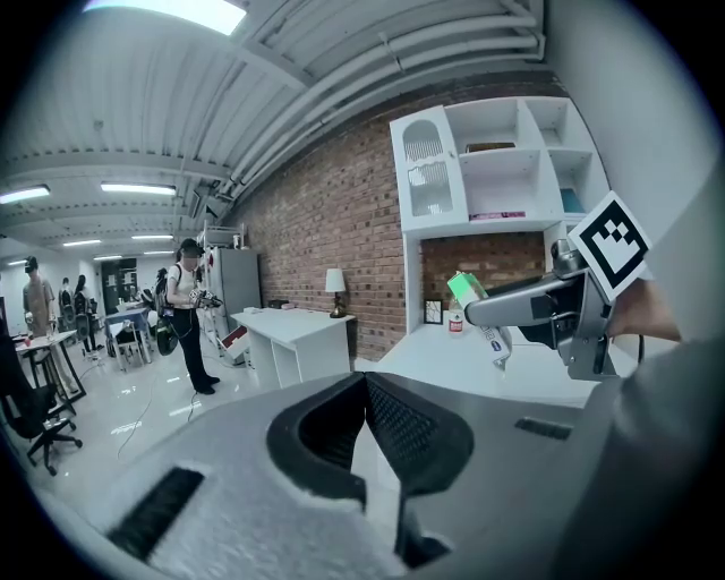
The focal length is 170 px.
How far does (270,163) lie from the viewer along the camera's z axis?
1.656 metres

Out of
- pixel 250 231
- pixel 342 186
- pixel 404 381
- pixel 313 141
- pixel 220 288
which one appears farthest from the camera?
pixel 250 231

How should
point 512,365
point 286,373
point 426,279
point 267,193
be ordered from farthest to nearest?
1. point 267,193
2. point 286,373
3. point 426,279
4. point 512,365

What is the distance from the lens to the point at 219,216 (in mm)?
2898

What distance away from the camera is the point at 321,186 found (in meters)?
1.472

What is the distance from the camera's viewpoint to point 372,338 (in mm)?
1346

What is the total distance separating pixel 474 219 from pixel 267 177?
2.647m

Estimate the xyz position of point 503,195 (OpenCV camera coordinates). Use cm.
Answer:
(75.5, -50.3, 69.5)

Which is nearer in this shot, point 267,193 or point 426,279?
point 426,279

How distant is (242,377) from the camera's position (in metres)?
1.651

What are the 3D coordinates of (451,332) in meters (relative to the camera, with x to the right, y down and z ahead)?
(0.411, 0.201, 0.728)

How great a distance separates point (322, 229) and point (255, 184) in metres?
1.846

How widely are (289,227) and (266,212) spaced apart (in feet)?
2.175

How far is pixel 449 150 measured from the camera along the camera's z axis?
59.8cm

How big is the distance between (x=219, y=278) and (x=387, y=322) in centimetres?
206.7

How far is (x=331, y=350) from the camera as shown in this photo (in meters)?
1.179

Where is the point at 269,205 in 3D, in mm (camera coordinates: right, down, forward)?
(-1265, -1133, 2015)

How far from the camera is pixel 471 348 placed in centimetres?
61.1

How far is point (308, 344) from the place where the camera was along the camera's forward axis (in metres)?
1.008

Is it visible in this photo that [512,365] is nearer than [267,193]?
Yes

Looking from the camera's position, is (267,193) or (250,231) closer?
(267,193)

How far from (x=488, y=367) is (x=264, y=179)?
3.100m

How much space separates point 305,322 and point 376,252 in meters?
0.762
